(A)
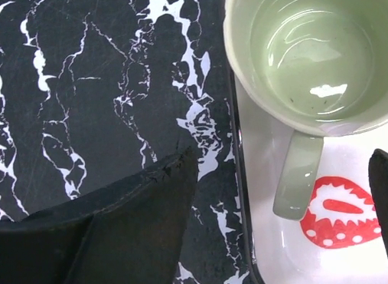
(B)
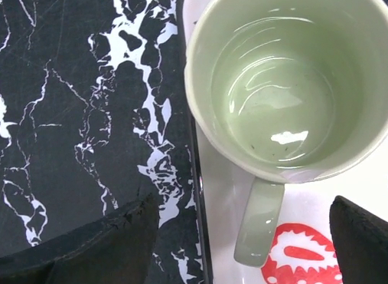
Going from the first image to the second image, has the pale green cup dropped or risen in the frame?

dropped

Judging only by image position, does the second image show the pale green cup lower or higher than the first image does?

lower

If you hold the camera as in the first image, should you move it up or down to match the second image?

up

